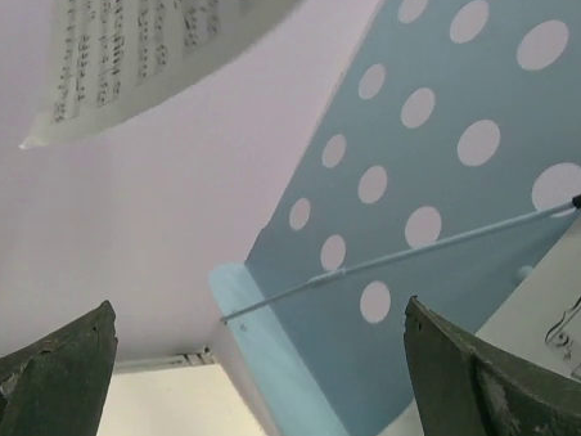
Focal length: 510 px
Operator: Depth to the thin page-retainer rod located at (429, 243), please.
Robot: Looks like 8.8 inches.
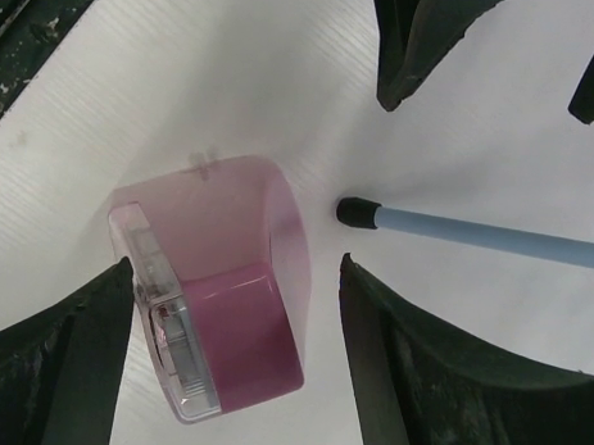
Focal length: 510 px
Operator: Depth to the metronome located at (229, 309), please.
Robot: Looks like 5.3 inches.
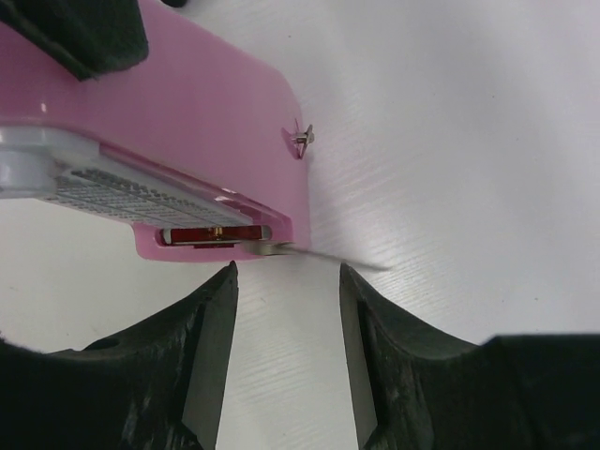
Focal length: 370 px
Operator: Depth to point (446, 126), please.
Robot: Looks like 9.3 inches.
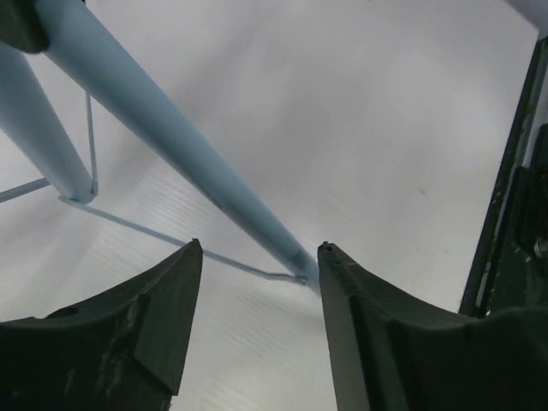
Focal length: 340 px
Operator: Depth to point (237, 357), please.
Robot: Looks like 10.2 inches.
